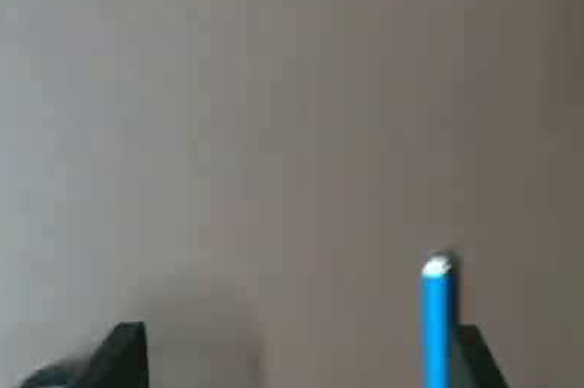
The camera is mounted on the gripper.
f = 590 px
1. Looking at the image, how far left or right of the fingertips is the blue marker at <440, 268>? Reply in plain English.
I need to move sideways to line up with the blue marker, and the move is 7.4 centimeters to the right.
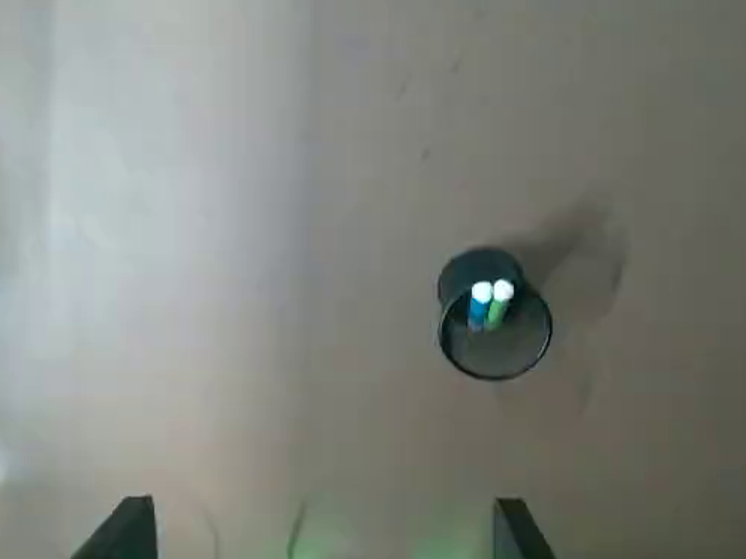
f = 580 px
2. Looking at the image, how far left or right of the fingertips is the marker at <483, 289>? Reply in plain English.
I need to move sideways to line up with the marker at <483, 289>, and the move is 10.4 centimeters to the right.
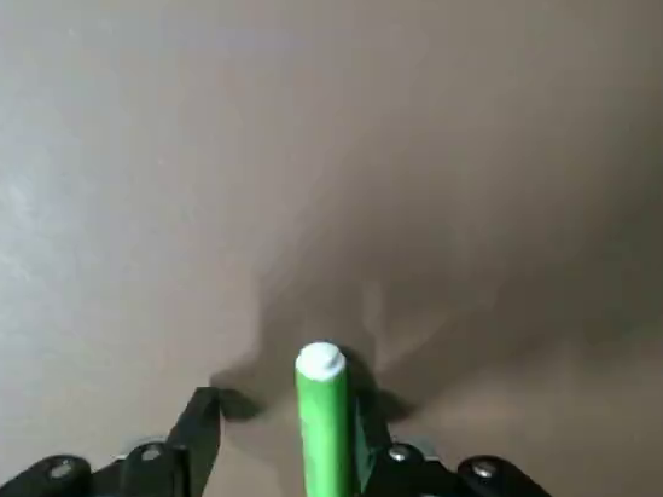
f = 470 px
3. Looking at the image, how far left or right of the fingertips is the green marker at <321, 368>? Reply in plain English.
I need to move sideways to line up with the green marker, and the move is 1.1 centimeters to the right.
